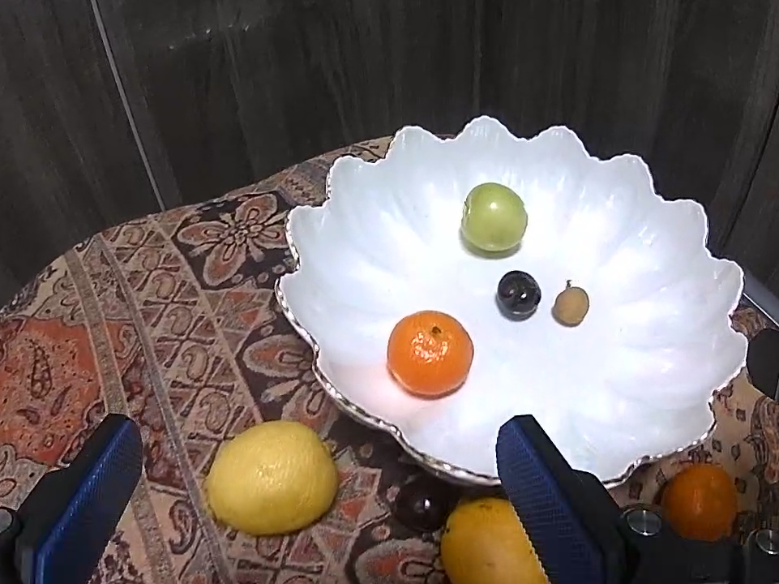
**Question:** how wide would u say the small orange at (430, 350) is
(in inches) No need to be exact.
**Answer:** around 2in

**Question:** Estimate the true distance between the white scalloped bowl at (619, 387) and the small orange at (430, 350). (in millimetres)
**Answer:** around 125mm

